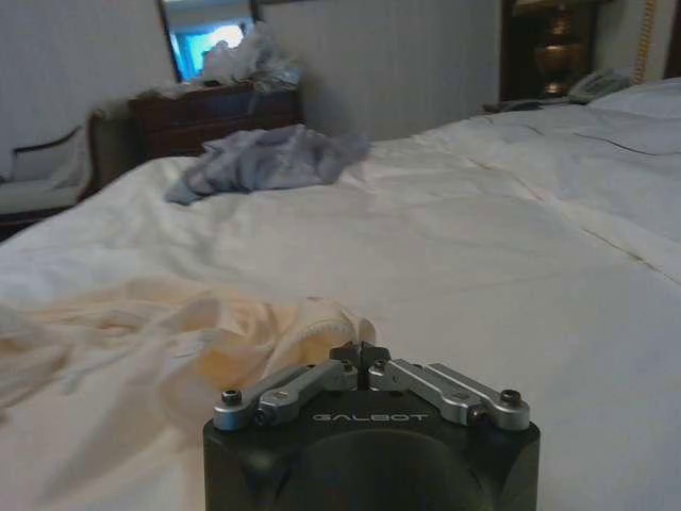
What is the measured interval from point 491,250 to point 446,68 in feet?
10.405

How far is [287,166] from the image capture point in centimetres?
102.1

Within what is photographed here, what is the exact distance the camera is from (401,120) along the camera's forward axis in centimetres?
338.7

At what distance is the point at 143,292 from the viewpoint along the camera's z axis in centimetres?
54.1

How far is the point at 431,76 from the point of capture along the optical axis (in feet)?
10.707

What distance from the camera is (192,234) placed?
0.715m

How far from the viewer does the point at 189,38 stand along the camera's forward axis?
119.76 inches

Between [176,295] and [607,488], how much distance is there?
47.1cm

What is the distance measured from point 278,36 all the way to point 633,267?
3244 mm

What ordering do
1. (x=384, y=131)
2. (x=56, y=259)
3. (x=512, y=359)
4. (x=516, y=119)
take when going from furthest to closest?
(x=384, y=131) > (x=516, y=119) > (x=56, y=259) > (x=512, y=359)

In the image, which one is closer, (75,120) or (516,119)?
(516,119)

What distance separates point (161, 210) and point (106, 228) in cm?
12.1

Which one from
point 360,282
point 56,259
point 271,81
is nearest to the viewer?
point 360,282

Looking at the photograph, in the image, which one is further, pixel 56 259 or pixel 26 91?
pixel 26 91

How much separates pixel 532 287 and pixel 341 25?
10.533 ft

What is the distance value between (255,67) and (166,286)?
2546 millimetres

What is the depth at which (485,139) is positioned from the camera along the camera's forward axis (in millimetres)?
1027

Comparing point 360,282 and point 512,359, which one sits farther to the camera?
point 360,282

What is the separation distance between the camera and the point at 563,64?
2.028m

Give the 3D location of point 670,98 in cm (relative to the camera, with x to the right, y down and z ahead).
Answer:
(97.0, -46.3, 119.3)

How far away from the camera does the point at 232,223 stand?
762 mm

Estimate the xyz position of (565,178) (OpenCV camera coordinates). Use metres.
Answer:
(0.367, -0.128, 0.659)

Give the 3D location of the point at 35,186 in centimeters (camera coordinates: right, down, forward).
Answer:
(-211.8, -50.7, 291.5)
